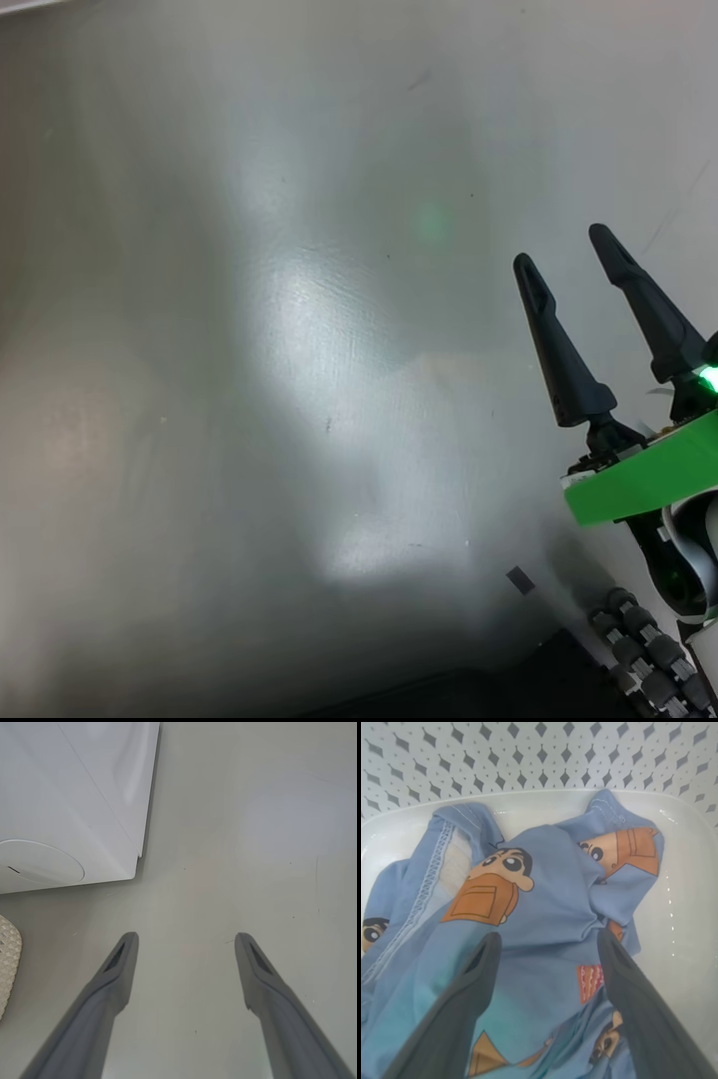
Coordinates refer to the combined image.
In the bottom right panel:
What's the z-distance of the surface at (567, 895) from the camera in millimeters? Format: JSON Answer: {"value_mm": 109}
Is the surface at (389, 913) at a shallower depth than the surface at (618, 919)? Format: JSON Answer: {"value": false}
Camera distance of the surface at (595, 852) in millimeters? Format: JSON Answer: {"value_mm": 128}
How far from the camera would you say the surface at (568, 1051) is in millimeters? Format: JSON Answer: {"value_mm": 111}
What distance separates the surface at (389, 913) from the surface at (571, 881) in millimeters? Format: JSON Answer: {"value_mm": 105}
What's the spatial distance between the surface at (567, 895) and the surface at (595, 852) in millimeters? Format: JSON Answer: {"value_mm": 36}
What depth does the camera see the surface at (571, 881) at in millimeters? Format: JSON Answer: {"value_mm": 110}
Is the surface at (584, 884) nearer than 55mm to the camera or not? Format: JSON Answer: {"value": false}
